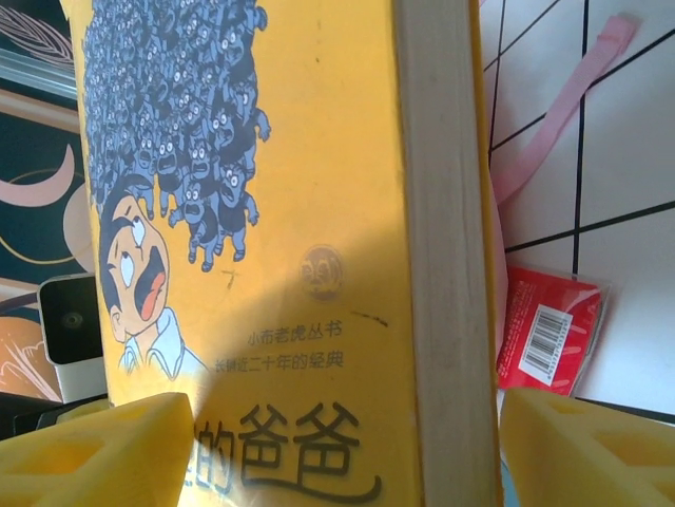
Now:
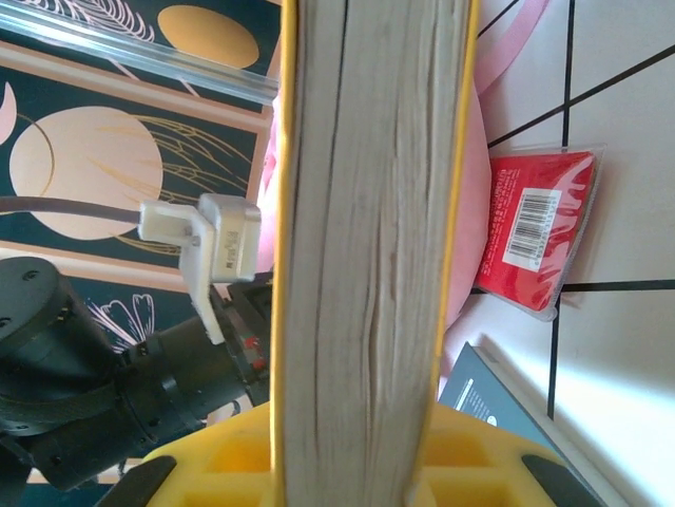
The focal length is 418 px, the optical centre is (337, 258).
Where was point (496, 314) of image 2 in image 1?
hidden
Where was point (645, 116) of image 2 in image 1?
[645, 261]
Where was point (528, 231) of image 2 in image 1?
[543, 346]
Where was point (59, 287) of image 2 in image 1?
moved
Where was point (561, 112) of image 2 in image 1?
[572, 236]
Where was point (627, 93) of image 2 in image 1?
[628, 235]
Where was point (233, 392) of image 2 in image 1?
hidden
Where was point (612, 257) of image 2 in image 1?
[617, 382]
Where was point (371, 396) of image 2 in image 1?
moved
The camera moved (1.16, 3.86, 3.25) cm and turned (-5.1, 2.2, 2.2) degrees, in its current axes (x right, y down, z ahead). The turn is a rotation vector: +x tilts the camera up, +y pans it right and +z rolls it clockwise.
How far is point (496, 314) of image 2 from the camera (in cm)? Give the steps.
Same point in image 1: hidden, so can't triangulate
Depth ≈ 24.9 cm
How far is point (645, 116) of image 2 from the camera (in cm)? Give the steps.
Same point in image 1: (645, 261)
Lens distortion: small
Corrected for the turn = (645, 261) rotated by (5.1, -2.2, -2.2) degrees = (621, 213)
Shift in y = 213 − 116 = 97 px
Pixels from centre = 213 − 258 = -45 px
Depth = (focal length × move down − pixels from centre × move ahead) ÷ shift = (418 × 3.86 − (-45) × 3.25) ÷ 97 = (1613.48 − (-146.25)) ÷ 97 = 1759.73 ÷ 97 = 18.1 cm
